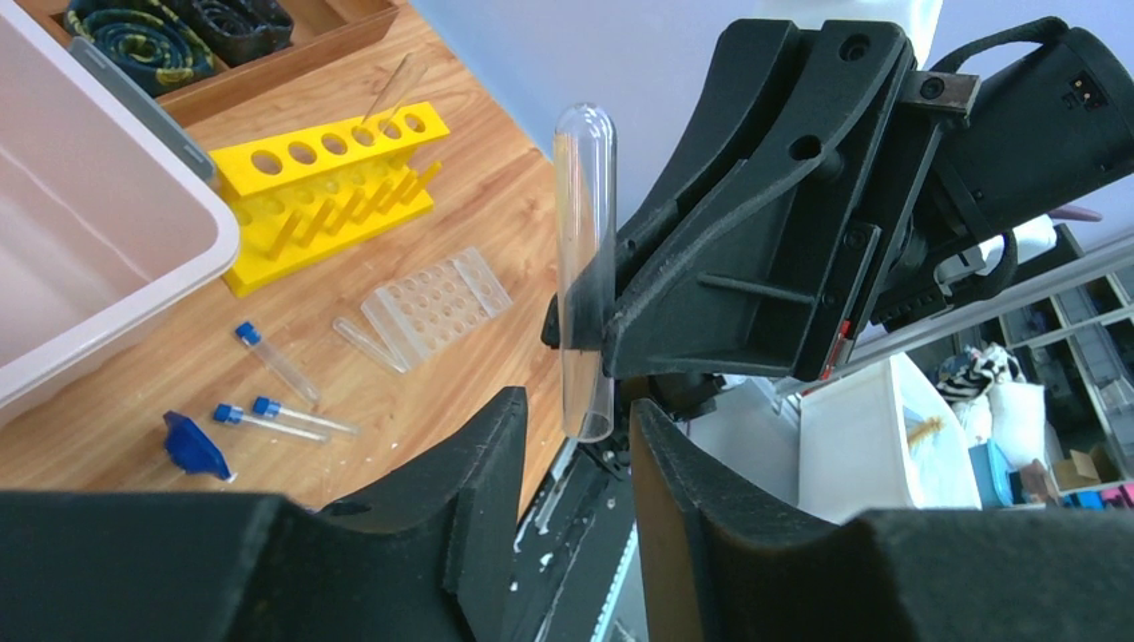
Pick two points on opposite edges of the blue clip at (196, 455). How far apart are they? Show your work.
Actual size ~ 4.9 cm
Endpoints: (164, 421), (216, 477)
Size in the image = sqrt((216 - 164)**2 + (477 - 421)**2) = 76 px
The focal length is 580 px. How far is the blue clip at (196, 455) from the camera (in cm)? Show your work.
Distance from the camera = focal length * actual size / size in the image = 580 * 4.9 / 76 = 37.4 cm
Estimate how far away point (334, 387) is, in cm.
48.7
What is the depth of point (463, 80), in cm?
77.7
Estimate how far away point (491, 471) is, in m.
0.090
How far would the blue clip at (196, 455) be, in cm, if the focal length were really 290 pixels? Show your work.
Distance from the camera = focal length * actual size / size in the image = 290 * 4.9 / 76 = 18.7 cm
